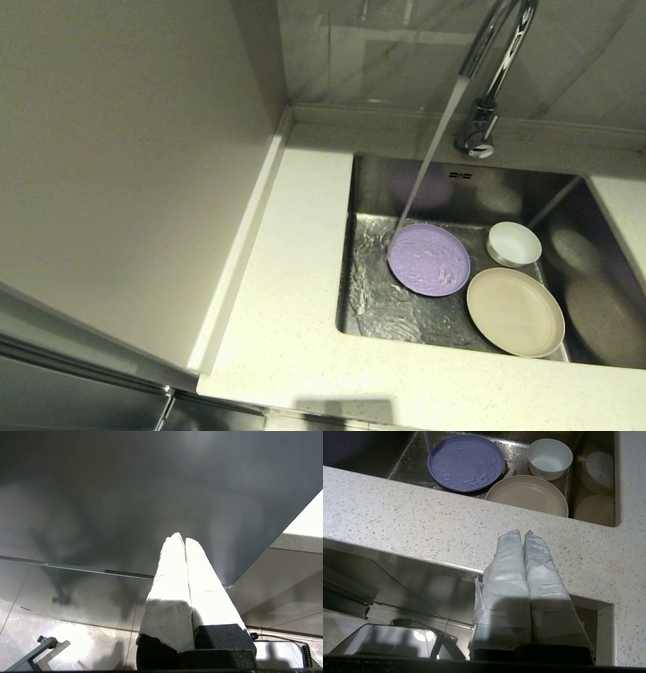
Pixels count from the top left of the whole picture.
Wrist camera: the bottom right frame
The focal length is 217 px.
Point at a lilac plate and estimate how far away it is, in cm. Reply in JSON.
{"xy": [466, 462], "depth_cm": 57.2}
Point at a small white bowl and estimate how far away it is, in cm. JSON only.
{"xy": [550, 459], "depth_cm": 60.0}
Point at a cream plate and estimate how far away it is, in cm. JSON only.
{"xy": [528, 495], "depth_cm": 54.5}
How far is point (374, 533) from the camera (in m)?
0.246
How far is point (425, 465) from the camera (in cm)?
58.2
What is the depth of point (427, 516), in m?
0.259
